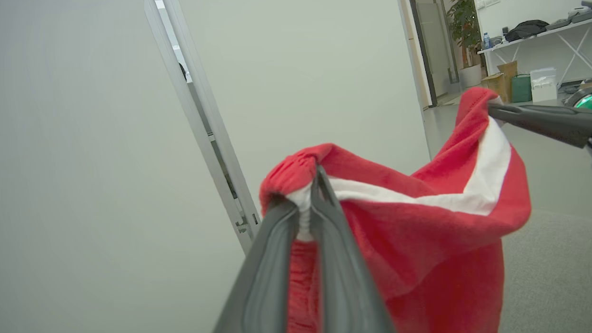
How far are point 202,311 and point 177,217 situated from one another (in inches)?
10.58

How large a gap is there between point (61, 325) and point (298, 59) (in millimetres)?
915

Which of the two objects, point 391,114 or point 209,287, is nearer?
point 209,287

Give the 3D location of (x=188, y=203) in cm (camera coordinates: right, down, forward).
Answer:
(-27.7, 9.5, 60.0)

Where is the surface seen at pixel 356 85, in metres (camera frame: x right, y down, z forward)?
(0.244, -0.320, 0.908)

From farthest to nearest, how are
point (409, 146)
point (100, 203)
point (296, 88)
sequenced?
point (409, 146), point (296, 88), point (100, 203)

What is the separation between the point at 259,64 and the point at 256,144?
24.2cm

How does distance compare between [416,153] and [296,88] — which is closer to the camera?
[296,88]

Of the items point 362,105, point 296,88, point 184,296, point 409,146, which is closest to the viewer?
point 184,296

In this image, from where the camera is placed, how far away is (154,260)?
0.562 m

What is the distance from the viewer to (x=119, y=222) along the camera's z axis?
51.9 centimetres

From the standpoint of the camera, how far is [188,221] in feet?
1.975

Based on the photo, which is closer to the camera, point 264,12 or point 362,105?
point 264,12

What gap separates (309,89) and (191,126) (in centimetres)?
40.7

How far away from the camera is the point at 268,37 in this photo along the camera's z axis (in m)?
0.705

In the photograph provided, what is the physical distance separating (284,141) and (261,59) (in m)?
0.261

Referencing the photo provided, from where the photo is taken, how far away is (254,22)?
0.678m

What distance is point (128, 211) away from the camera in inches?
20.82

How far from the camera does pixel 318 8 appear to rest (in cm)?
80.0

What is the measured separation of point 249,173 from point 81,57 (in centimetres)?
45.2

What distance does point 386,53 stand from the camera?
985mm

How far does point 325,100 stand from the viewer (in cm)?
82.9

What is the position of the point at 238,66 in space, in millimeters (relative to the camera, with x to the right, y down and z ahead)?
(-165, -289, 659)
